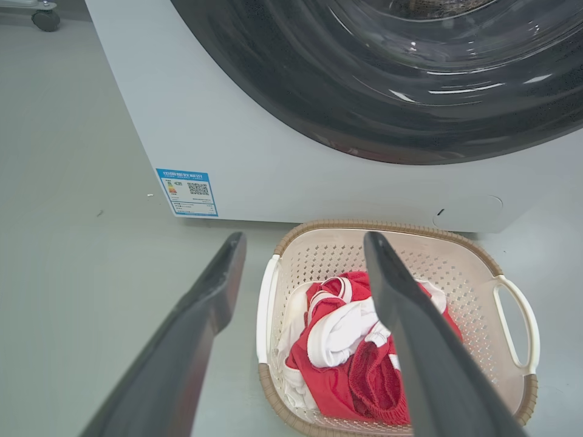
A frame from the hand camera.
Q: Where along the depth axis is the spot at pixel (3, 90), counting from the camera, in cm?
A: 69.2 cm
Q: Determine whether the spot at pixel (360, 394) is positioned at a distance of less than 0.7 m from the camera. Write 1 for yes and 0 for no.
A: 1
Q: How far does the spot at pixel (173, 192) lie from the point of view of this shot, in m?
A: 0.463 m
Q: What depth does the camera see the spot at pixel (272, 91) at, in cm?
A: 28.3 cm
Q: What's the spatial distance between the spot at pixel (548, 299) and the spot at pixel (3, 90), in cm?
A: 128.1 cm
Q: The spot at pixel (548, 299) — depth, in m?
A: 0.538 m
